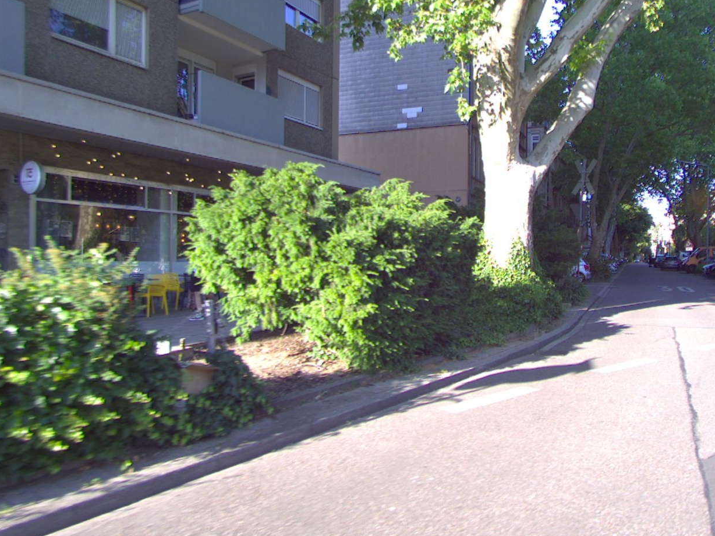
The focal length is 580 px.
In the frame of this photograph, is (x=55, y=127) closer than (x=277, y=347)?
No

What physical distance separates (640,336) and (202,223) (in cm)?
783

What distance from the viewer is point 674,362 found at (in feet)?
25.7

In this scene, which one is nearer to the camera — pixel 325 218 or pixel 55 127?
pixel 325 218

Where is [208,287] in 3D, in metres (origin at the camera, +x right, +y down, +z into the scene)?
(-1.95, 0.24, 7.67)

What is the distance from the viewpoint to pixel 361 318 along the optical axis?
6.18 m

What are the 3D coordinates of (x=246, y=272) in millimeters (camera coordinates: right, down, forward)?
(-1376, 49, 7270)

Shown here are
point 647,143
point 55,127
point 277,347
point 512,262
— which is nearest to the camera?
point 277,347

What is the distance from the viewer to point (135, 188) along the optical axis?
13237 millimetres

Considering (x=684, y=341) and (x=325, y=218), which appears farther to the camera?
(x=684, y=341)

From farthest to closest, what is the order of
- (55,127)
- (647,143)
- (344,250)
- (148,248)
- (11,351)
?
(647,143)
(148,248)
(55,127)
(344,250)
(11,351)

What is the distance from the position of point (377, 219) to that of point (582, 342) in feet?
16.0

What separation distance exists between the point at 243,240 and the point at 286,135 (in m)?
11.6

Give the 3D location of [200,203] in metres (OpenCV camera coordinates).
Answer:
(-1.98, -0.78, 7.39)

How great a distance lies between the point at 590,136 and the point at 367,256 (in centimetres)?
2916

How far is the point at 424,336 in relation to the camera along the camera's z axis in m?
7.48

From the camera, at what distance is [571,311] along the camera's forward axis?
13491mm

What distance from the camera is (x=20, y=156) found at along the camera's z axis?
435 inches

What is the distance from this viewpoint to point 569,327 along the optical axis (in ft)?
37.7

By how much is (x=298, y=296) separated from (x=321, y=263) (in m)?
0.81

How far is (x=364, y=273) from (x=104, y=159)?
27.5 ft

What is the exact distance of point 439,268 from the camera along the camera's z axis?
304 inches

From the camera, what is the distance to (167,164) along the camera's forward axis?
1383cm
